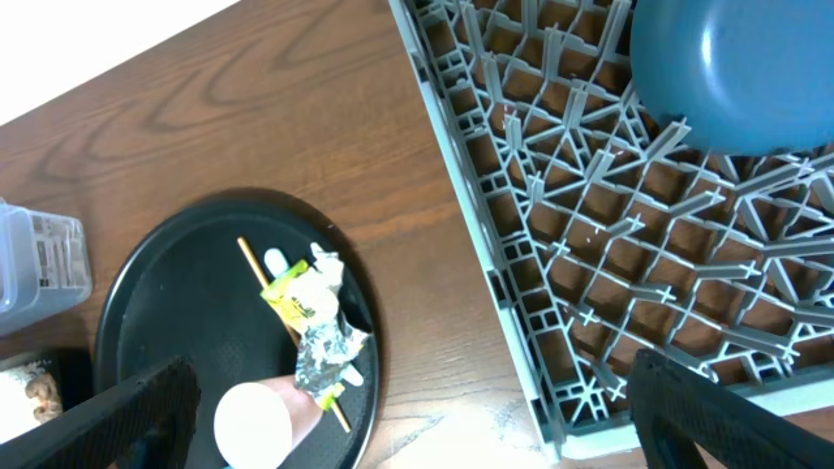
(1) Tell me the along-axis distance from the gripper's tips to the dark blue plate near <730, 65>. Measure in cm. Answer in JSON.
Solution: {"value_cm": 22.2}
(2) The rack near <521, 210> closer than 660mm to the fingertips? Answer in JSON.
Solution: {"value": true}
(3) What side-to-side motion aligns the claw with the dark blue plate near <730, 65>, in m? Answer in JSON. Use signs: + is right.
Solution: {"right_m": 0.205}
